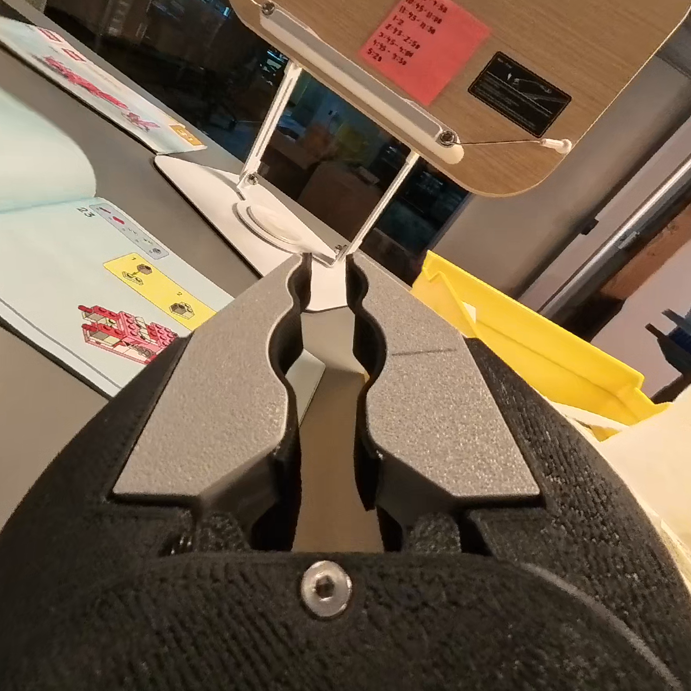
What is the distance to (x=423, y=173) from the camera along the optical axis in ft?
12.748

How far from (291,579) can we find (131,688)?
1.8 centimetres

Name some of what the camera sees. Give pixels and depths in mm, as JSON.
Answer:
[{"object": "yellow bin", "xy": [536, 342], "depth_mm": 321}, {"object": "booklet", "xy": [5, 243], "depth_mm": 196}]

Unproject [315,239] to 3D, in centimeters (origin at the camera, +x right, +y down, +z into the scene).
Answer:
(-3.5, -12.4, 46.7)

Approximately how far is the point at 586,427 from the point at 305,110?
14.857ft

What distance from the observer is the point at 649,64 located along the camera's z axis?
3113mm

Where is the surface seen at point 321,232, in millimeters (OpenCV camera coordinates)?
(-31, -148, 522)

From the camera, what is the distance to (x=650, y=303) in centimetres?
422.1

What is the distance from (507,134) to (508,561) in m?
0.344

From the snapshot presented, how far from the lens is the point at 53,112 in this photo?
32.7 cm

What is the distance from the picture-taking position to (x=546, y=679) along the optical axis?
0.160ft

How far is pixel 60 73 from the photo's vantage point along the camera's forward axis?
0.383 meters

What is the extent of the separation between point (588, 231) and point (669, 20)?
3.865 metres

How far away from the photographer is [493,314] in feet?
1.001

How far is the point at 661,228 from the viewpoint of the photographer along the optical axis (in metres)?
2.386
